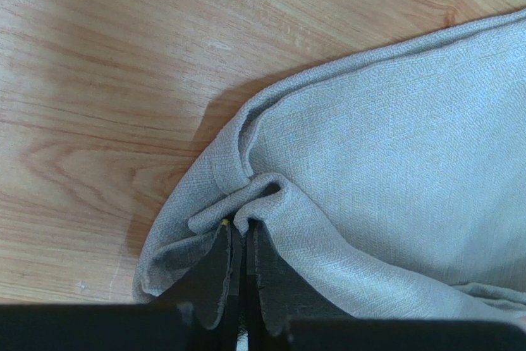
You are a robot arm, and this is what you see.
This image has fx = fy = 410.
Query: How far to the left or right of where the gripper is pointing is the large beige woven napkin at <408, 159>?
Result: 68 mm to the right, more or less.
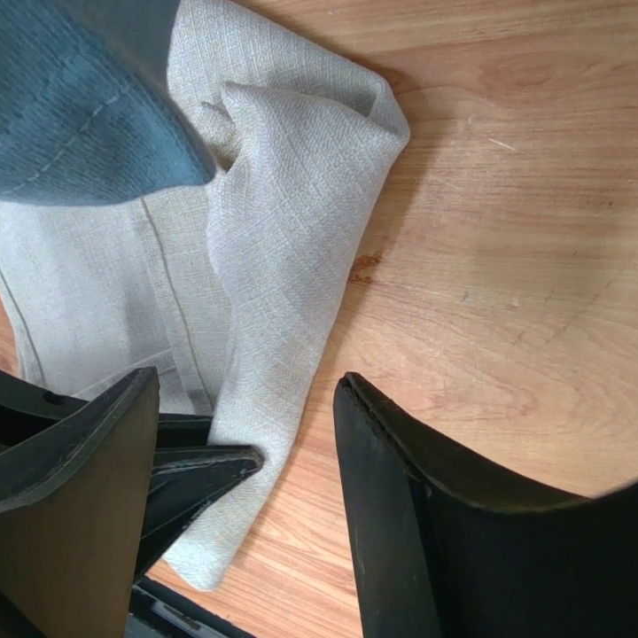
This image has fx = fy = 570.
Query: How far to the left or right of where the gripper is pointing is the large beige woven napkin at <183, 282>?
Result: 27 mm to the left, more or less.
